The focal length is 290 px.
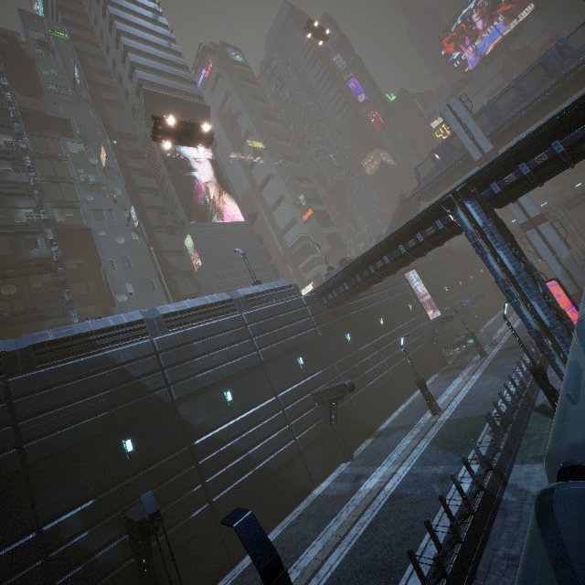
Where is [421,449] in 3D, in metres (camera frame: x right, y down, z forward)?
(7.32, 8.87, 16.55)

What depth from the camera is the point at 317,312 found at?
24672 mm

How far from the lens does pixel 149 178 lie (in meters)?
38.4

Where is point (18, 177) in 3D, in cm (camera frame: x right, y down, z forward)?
(-2621, -1098, 2800)

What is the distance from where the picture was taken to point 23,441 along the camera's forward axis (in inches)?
465

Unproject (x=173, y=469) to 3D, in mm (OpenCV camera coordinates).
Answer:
(-5795, 8593, 14211)

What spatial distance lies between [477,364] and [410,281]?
42.7 ft

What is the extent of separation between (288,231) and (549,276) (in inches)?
2257

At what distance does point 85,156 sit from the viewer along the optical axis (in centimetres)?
3291

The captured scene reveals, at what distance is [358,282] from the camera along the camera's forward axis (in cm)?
2239

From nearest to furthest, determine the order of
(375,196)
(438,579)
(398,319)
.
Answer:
(438,579) < (398,319) < (375,196)

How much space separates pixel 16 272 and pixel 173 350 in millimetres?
16913

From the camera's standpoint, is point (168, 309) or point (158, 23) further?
point (158, 23)

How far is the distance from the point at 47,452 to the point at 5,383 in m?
3.43

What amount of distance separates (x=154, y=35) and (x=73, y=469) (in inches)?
2195

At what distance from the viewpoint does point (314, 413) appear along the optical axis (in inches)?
792

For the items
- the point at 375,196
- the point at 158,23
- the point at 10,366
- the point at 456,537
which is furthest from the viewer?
the point at 375,196

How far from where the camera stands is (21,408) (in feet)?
40.0

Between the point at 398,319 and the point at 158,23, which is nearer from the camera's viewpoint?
the point at 398,319

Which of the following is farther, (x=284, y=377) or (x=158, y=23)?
(x=158, y=23)

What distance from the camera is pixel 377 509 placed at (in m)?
13.2

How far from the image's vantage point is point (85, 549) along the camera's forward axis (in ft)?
37.6

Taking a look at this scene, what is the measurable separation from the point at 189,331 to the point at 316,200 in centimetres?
5300
